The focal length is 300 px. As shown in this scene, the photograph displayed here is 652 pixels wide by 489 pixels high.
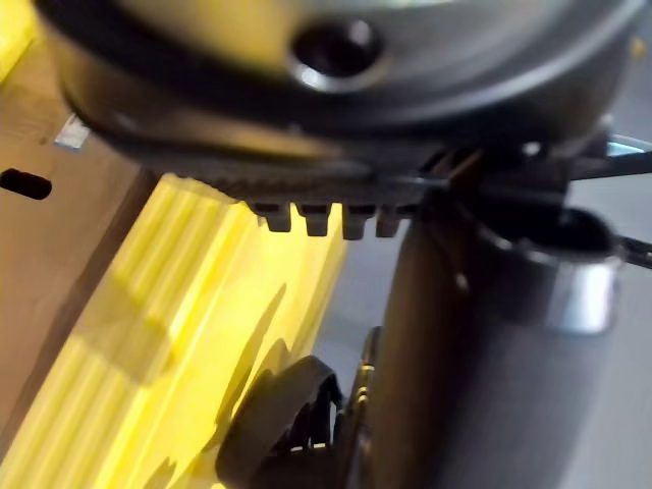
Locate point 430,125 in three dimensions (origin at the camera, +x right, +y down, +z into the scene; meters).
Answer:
(0.014, -0.021, 0.048)

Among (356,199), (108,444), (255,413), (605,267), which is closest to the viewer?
(605,267)

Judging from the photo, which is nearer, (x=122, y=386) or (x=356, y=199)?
(x=356, y=199)

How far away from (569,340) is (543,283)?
10 millimetres

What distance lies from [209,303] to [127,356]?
0.041m

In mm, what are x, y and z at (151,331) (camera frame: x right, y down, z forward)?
(-88, 33, 142)

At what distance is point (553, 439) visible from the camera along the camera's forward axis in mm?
52

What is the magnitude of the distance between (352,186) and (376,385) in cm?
4.7

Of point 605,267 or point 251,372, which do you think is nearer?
point 605,267

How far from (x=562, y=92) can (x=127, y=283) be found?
0.173m

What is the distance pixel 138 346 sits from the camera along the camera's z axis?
141mm

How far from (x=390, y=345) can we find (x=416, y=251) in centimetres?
2.2

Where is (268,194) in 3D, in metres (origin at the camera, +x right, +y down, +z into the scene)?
(-0.017, -0.016, 0.074)

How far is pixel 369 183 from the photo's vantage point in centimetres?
6.2

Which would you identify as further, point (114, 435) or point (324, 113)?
point (114, 435)

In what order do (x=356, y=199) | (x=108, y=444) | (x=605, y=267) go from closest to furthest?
(x=605, y=267) → (x=356, y=199) → (x=108, y=444)

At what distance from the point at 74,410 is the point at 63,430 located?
0.033 feet

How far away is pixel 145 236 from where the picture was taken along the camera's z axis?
15.0 cm

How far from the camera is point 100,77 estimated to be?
0.146 ft

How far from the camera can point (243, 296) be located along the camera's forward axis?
0.191 meters

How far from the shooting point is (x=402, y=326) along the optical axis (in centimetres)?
6.2

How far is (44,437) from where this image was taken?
0.446 feet

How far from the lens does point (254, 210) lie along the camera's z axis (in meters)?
0.111
